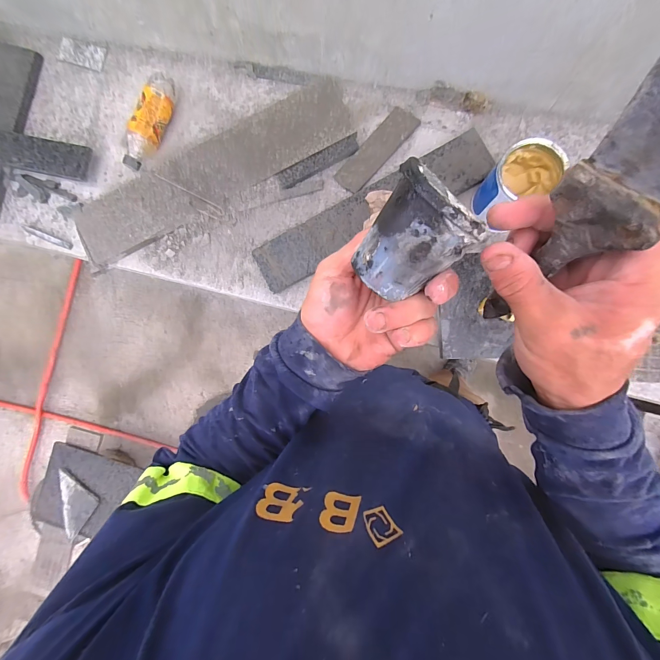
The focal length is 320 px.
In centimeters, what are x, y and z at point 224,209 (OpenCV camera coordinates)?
(-20.6, -23.5, 62.2)

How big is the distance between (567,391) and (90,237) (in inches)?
31.27

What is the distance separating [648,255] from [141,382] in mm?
1604

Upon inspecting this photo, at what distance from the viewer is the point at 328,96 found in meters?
0.602

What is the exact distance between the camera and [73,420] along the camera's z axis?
55.37 inches

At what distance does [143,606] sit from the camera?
0.165 m

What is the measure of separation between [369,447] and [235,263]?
0.482 meters

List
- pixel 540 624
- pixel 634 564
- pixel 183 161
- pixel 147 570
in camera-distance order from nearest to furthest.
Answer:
pixel 540 624
pixel 147 570
pixel 634 564
pixel 183 161

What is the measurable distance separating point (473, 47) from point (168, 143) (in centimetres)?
57.3

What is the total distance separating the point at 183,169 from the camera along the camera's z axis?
2.042 feet

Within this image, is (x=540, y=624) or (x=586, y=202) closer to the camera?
(x=586, y=202)

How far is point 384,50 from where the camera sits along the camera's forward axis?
1.788 ft

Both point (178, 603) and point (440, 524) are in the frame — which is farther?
point (440, 524)

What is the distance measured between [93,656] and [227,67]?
0.840 m

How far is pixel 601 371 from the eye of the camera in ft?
0.551

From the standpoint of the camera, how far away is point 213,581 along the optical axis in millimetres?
170

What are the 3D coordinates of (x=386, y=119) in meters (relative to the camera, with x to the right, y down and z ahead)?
(0.107, -0.402, 0.608)

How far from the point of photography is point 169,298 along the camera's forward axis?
1390mm

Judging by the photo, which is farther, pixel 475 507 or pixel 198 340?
pixel 198 340

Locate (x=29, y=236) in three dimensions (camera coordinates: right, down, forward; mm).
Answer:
(-621, -194, 659)

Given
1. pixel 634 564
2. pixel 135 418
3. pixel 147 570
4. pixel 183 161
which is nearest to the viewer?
pixel 147 570

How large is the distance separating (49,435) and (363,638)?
182.4 centimetres

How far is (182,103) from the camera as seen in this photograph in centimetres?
64.3
